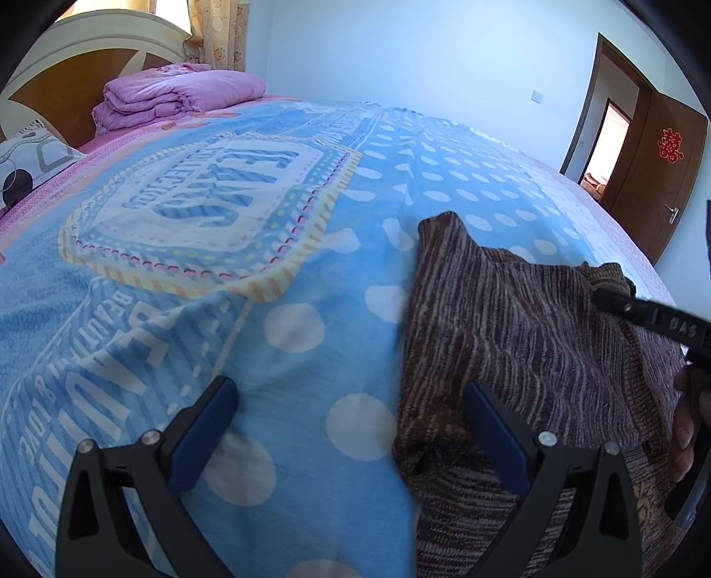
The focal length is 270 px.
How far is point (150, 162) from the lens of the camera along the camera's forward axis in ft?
0.856

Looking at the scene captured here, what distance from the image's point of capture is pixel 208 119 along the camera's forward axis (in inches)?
17.26

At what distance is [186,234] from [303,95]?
2047mm

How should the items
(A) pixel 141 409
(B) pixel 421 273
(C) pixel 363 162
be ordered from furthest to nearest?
(C) pixel 363 162 → (B) pixel 421 273 → (A) pixel 141 409

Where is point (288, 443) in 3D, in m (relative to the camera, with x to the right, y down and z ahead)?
(-0.022, 0.052, 0.089)

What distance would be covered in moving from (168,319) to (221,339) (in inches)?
1.18

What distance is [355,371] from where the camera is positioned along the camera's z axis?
115mm

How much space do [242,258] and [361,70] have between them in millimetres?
2013

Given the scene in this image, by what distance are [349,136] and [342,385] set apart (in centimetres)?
39.8

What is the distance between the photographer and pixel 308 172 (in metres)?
0.248

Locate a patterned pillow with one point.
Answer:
(31, 160)

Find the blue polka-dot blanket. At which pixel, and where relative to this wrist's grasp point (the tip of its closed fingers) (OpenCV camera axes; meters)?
(311, 285), offset (-0.019, -0.044, 0.014)

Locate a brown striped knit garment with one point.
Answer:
(525,338)

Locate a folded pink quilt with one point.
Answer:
[178,96]

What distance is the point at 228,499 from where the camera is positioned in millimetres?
70

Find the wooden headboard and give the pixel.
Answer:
(67, 67)

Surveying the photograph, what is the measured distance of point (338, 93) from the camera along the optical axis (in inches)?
59.99

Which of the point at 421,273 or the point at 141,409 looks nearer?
the point at 141,409

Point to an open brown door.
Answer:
(645, 178)

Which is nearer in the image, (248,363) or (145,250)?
(248,363)

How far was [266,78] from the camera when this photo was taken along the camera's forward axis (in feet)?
4.823

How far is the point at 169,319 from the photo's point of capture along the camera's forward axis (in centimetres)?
11.0

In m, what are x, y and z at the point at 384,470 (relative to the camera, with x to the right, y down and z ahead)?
(0.014, 0.063, 0.088)
